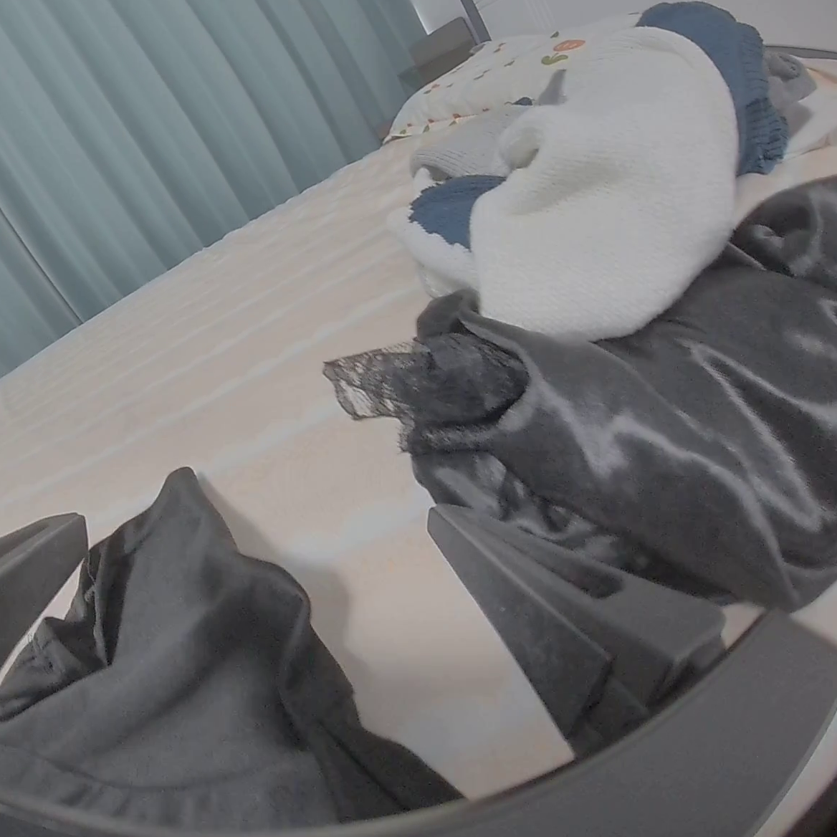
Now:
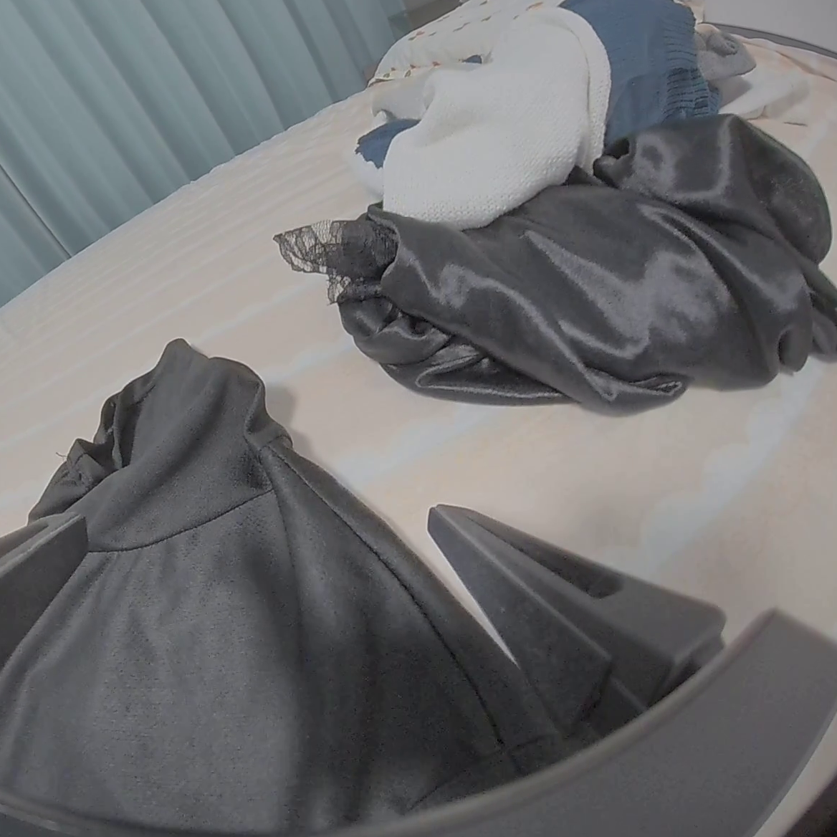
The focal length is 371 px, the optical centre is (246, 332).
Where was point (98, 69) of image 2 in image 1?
[111, 133]
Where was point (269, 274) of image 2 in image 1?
[298, 380]
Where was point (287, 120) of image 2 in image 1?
[302, 183]
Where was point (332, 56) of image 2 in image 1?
[344, 117]
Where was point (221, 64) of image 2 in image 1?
[234, 128]
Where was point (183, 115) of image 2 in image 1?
[196, 180]
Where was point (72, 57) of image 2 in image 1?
[84, 121]
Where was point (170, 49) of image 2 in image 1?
[183, 114]
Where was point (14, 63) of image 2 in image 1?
[28, 125]
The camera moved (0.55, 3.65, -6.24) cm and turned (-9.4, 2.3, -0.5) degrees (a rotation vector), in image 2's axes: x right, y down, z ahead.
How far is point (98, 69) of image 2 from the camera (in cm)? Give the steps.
Same point in image 1: (111, 133)
Lens distortion: too large to triangulate
Depth ≈ 109.1 cm
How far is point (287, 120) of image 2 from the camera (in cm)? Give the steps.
Same point in image 1: (302, 183)
Lens distortion: too large to triangulate
Depth ≈ 124.2 cm
